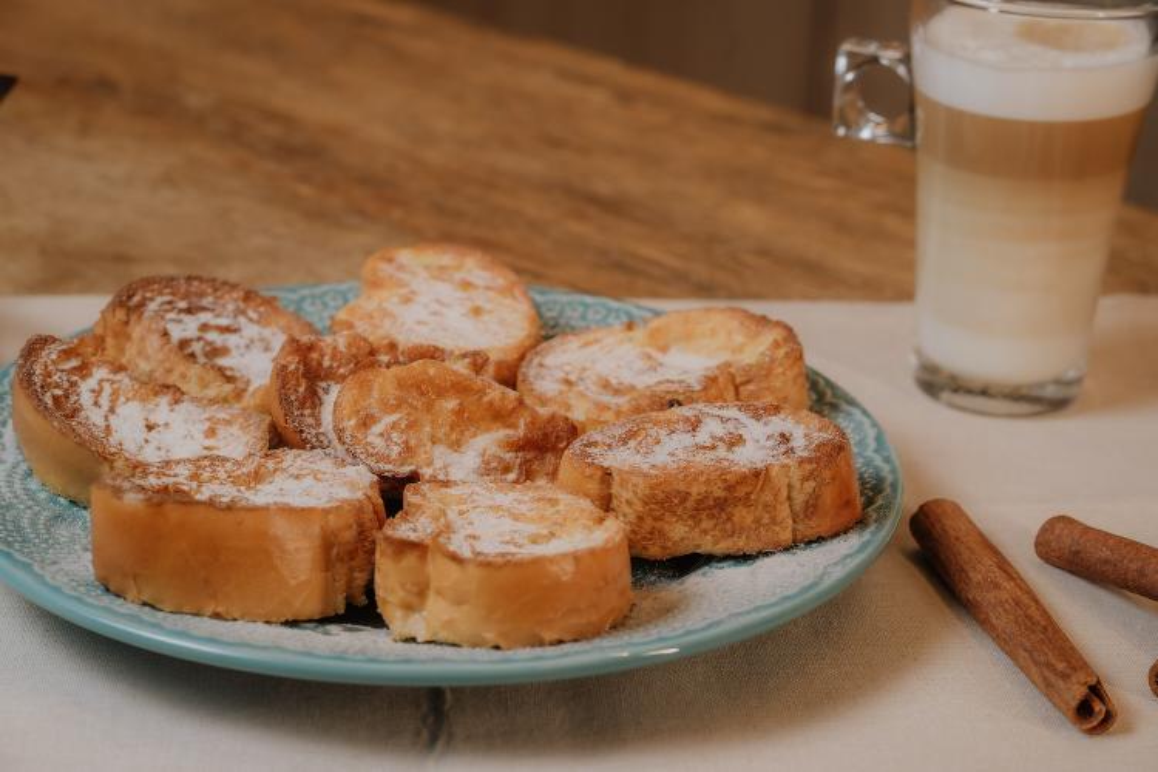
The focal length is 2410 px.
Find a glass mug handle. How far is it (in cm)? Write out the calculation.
Location: (854, 99)
Edges: (860, 37), (877, 141)
Span in pixels = sqrt((877 - 860)^2 + (141 - 37)^2) = 105 px
Real span: about 3.9 cm
Distance from the camera = focal length * real span / span in pixels = 2410 * 3.9 / 105 = 89.5 cm
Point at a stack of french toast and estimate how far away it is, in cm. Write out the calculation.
Location: (420, 450)
Edges: (19, 437), (853, 462)
Span in pixels = sqrt((853 - 19)^2 + (462 - 437)^2) = 834 px
Real span: about 24.8 cm
Distance from the camera = focal length * real span / span in pixels = 2410 * 24.8 / 834 = 71.7 cm
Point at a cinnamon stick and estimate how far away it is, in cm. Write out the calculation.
Location: (1012, 613)
Edges: (922, 505), (1107, 727)
Span in pixels = sqrt((1107 - 922)^2 + (727 - 505)^2) = 289 px
Real span: about 8.4 cm
Distance from the camera = focal length * real span / span in pixels = 2410 * 8.4 / 289 = 70.0 cm
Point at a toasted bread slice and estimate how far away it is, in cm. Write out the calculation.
Location: (718, 477)
Edges: (561, 474), (854, 480)
Span in pixels = sqrt((854 - 561)^2 + (480 - 474)^2) = 293 px
Real span: about 8.5 cm
Distance from the camera = focal length * real span / span in pixels = 2410 * 8.5 / 293 = 69.9 cm
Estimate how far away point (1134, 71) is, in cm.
82.1
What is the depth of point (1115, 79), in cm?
81.9
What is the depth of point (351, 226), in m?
1.067
